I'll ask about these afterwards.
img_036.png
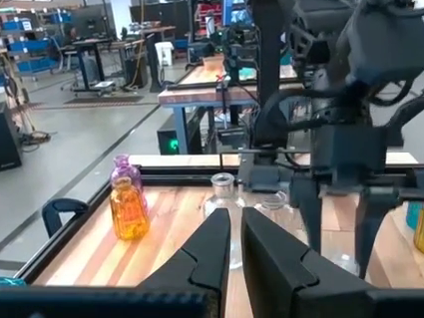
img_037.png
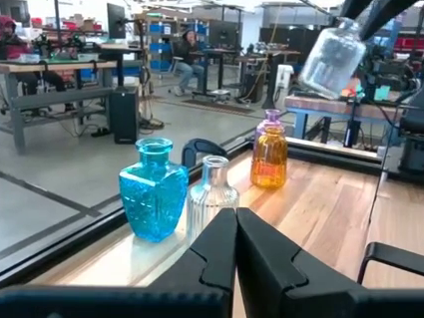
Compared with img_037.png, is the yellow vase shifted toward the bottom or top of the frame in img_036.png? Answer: bottom
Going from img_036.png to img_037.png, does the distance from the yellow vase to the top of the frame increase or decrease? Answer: decrease
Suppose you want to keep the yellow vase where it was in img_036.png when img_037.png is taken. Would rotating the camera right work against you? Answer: no
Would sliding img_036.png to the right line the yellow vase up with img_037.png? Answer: yes
